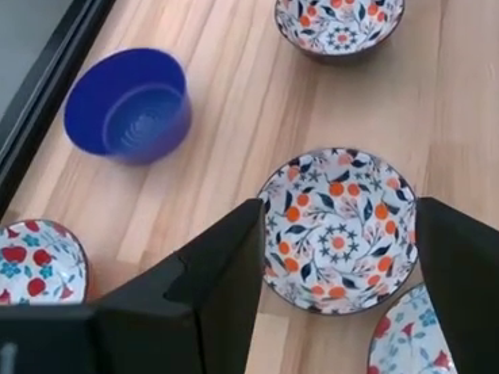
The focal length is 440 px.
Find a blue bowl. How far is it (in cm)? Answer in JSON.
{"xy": [127, 119], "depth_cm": 44.9}
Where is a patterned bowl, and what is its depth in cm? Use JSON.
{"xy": [341, 3], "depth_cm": 45.0}
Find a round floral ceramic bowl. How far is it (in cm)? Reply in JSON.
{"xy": [341, 251], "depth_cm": 34.2}
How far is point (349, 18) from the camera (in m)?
0.449
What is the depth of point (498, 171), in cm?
36.2
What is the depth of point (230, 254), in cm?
7.5
